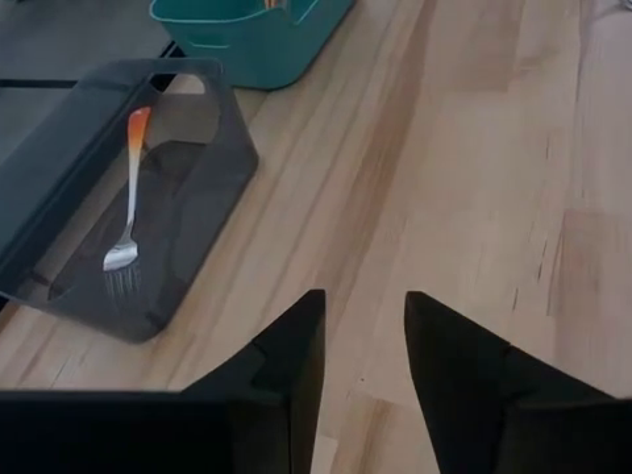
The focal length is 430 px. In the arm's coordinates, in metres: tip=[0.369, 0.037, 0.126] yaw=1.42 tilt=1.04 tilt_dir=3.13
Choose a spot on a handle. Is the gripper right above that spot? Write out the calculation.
Handle: pixel (138, 119)
Spot straight below the gripper: (418, 441)
Offset right in the image ~ -0.198 m
Offset up in the image ~ 0.250 m
Image right, in the arm's axes = (cos(yaw), sin(yaw)) = (cos(1.42), sin(1.42)) = (0.150, 0.989)
Image up, in the arm's axes = (-sin(yaw), cos(yaw)) = (-0.989, 0.150)
Move = offset right * image right + offset up * image up = -0.198 * (0.150, 0.989) + 0.250 * (-0.989, 0.150) = (-0.277, -0.158) m
Target = tip + move = (0.369, 0.037) + (-0.277, -0.158) = (0.092, -0.121) m
Length of the move = sqrt((-0.277)**2 + (-0.158)**2) = 0.319 m
Lined up (within 0.02 m)? 0.319 >= 0.02, so no
